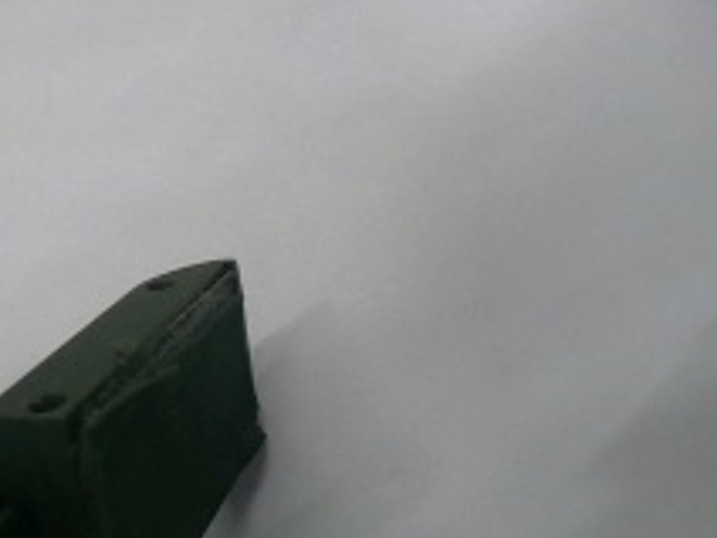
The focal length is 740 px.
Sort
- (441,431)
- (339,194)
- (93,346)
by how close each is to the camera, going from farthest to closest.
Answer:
(339,194) → (441,431) → (93,346)

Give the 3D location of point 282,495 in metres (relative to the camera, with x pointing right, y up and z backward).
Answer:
(-0.010, -0.030, -0.099)

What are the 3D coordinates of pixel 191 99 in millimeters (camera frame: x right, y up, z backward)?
(-27, 28, -134)

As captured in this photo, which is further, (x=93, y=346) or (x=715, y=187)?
(x=715, y=187)

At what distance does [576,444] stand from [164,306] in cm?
5.5

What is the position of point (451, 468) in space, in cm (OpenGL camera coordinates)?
(1.3, -2.7, -9.7)

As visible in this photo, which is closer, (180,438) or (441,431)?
(180,438)

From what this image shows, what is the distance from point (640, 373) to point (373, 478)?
0.131 ft

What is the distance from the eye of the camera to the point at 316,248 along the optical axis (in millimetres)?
116

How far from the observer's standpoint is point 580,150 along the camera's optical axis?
11.8 centimetres

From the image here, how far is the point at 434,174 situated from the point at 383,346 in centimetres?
3.1

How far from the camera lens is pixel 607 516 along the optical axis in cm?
9.1

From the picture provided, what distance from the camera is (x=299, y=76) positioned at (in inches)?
5.25

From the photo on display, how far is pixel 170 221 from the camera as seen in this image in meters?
0.123

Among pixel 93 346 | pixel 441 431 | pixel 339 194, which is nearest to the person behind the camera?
pixel 93 346

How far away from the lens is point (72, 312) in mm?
117

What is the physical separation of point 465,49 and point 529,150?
0.025 meters

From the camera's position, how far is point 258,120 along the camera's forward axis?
130 millimetres

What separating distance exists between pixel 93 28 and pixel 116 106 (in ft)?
0.064

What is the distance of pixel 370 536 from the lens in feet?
0.311

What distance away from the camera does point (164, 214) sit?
123mm

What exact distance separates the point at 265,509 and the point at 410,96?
2.80 inches

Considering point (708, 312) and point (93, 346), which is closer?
point (93, 346)
